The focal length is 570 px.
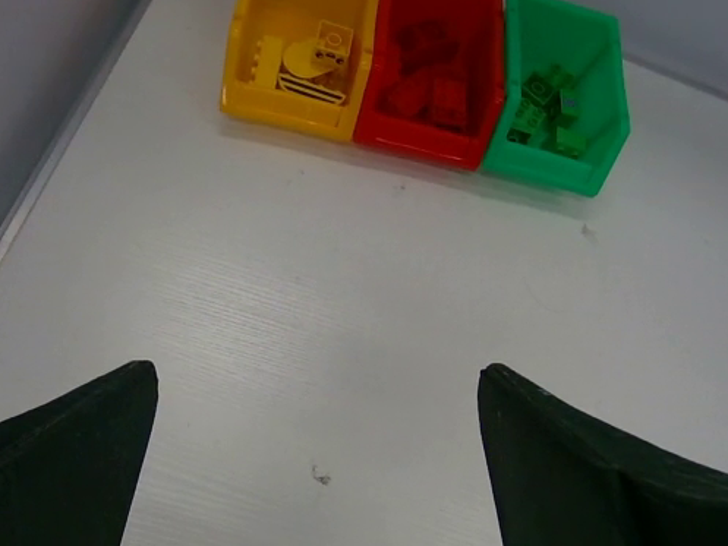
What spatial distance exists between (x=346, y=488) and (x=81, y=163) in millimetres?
343

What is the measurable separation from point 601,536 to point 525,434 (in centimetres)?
3.3

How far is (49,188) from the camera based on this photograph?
1.502 ft

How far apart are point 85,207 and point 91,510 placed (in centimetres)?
40.6

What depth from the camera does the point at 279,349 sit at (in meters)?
0.450

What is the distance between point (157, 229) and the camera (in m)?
0.466

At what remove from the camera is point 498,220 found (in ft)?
1.811

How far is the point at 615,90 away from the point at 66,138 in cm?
48.6

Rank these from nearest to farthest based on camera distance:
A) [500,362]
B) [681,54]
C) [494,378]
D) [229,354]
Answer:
[494,378] → [229,354] → [500,362] → [681,54]

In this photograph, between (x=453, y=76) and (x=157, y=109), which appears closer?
(x=157, y=109)

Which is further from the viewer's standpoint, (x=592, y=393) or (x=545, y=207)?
(x=545, y=207)

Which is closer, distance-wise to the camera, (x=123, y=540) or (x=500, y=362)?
(x=123, y=540)

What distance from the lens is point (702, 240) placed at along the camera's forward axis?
1.985 feet

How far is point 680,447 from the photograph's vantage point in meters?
0.502

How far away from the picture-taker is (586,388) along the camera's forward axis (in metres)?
0.503

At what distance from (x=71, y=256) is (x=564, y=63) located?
0.511 metres

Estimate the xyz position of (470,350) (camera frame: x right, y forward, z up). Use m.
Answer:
(0.091, 0.490, -0.066)

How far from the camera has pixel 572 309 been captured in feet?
1.744

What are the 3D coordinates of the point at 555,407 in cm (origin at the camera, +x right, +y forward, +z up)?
(3.6, 10.9, -2.6)

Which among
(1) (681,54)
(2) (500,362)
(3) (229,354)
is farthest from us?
(1) (681,54)

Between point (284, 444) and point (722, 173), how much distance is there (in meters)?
0.561

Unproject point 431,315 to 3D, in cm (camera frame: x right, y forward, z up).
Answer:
(5.7, 49.4, -3.7)

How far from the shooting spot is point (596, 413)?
495 millimetres
